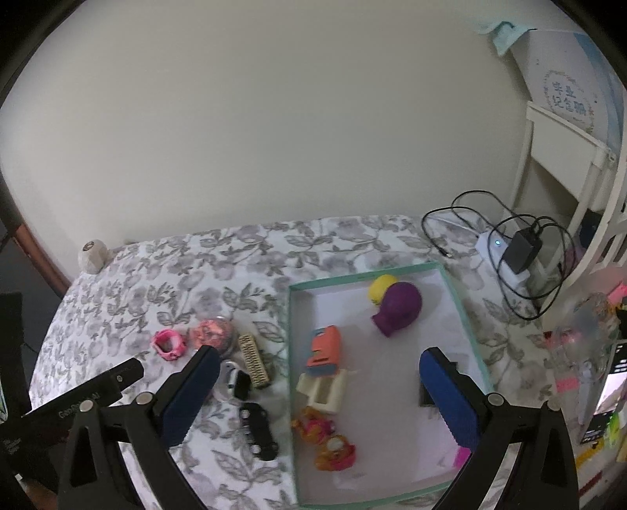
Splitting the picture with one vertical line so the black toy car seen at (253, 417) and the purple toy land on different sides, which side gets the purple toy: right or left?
right
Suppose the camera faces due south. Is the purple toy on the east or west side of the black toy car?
west
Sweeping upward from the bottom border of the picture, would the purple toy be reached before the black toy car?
no
